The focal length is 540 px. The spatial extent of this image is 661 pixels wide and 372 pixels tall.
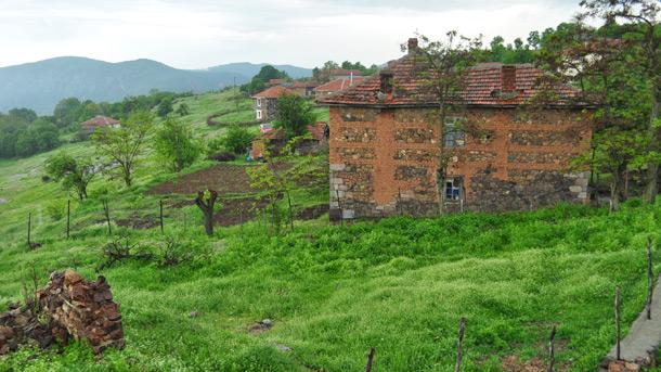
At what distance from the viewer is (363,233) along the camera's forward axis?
2008 centimetres

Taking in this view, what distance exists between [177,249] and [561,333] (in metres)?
13.4

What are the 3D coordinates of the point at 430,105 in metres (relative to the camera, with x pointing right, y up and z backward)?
(4.12, 3.30, -22.41)

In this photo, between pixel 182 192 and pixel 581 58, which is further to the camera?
pixel 182 192

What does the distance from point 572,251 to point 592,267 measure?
203cm

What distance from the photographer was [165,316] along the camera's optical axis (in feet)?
42.0

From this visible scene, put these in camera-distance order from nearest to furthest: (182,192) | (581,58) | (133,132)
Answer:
(581,58), (182,192), (133,132)

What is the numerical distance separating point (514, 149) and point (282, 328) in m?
13.3

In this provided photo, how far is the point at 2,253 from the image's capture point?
976 inches

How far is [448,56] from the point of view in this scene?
67.9ft

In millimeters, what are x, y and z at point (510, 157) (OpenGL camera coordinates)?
(7392, 1154, -22312)

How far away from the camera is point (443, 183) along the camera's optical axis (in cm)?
2253

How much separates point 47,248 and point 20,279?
471 centimetres

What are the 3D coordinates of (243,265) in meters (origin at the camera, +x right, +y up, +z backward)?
(-2.99, -2.71, -18.67)

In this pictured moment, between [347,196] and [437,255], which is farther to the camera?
[347,196]

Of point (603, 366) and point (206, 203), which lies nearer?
point (603, 366)

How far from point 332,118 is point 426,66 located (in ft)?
14.8

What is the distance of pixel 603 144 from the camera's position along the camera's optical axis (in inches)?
771

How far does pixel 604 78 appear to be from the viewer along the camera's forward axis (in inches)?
769

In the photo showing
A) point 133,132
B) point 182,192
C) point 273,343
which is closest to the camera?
point 273,343

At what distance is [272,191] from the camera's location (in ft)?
75.2

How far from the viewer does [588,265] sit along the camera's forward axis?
14.4 metres

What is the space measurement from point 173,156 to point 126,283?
32.5m
